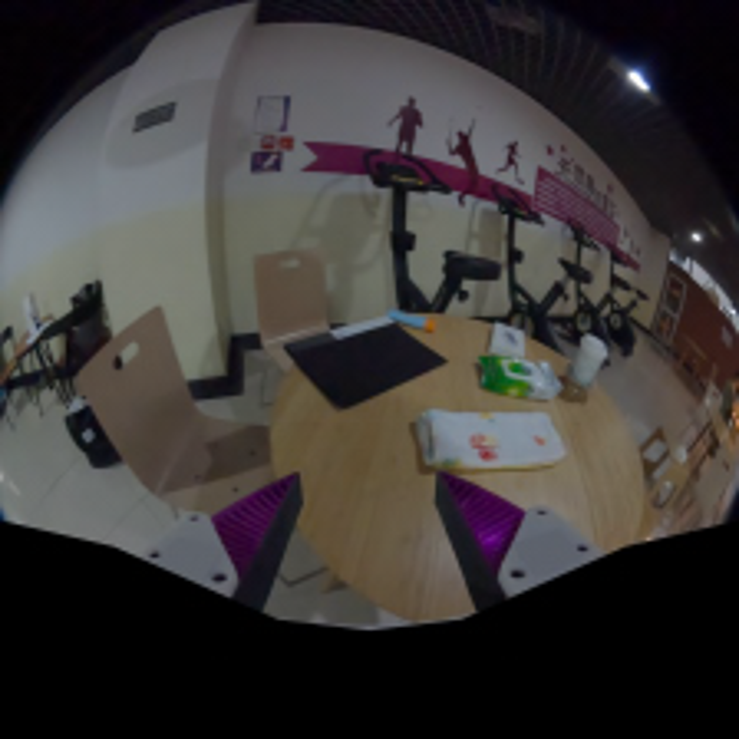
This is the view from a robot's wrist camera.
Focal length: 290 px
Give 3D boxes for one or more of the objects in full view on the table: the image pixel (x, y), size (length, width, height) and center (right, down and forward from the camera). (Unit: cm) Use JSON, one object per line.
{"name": "folded white towel", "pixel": [447, 440], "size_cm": [29.6, 11.7, 3.4], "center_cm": [22.9, 12.8, 47.3]}

